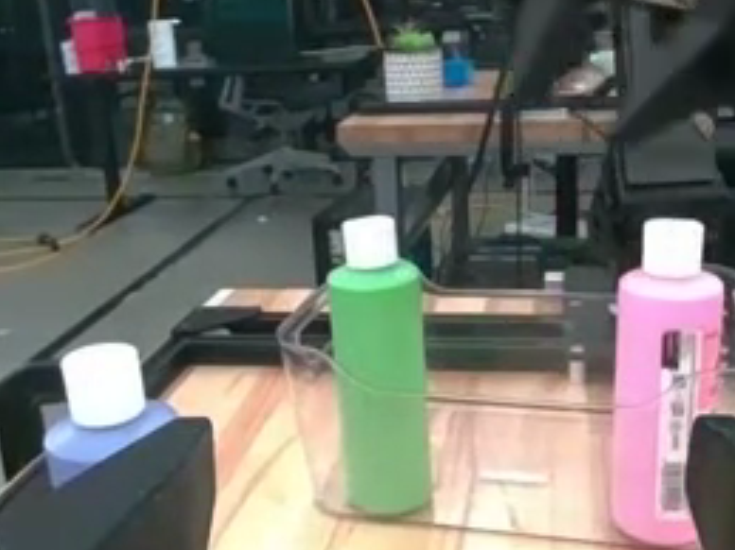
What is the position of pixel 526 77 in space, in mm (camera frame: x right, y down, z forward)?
(68, -84, 392)

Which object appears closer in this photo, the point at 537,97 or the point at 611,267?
the point at 537,97

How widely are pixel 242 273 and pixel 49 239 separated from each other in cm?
118.8

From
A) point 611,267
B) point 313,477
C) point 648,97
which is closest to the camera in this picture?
point 648,97

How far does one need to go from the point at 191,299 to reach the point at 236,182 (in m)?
1.620

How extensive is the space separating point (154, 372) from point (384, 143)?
126.2 centimetres

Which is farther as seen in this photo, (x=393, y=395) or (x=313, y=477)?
(x=313, y=477)

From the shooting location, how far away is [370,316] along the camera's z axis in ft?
1.546

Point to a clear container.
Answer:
(526, 432)

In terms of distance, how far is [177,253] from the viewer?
3.971m

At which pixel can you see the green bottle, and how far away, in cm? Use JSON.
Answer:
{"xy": [378, 381], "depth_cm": 48.5}

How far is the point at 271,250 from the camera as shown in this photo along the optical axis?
12.657 ft

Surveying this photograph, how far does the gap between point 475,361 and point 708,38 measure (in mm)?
376

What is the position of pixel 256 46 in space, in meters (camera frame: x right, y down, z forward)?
(-0.482, -0.996, 4.053)

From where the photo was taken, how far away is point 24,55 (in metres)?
4.944

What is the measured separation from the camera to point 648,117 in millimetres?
355

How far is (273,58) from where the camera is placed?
13.102 feet

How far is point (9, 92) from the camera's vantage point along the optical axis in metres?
5.003

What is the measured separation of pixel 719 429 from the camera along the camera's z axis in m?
0.101
